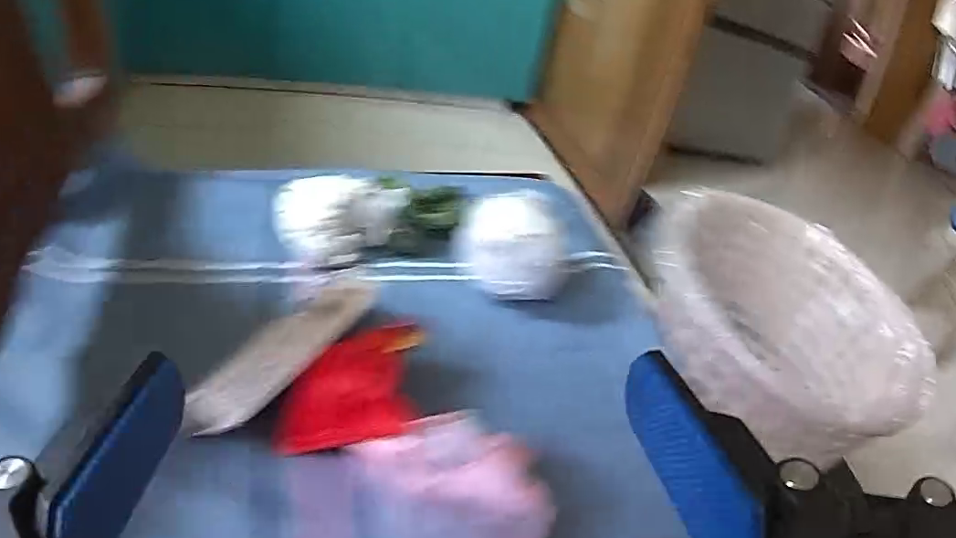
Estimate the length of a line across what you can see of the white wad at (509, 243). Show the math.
True size ~ 6.9 cm
Endpoints: (503, 194), (518, 300)
Size in pixels = sqrt((518 - 503)**2 + (300 - 194)**2) = 107 px
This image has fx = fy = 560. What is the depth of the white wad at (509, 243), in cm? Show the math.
Distance from the camera = focal length * true size / size in pixels = 560 * 6.9 / 107 = 36.1 cm
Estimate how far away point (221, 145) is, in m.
1.327
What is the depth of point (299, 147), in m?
1.380
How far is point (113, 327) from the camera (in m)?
0.298
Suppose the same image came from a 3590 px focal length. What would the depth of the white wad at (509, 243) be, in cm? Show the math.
Distance from the camera = focal length * true size / size in pixels = 3590 * 6.9 / 107 = 231.5 cm
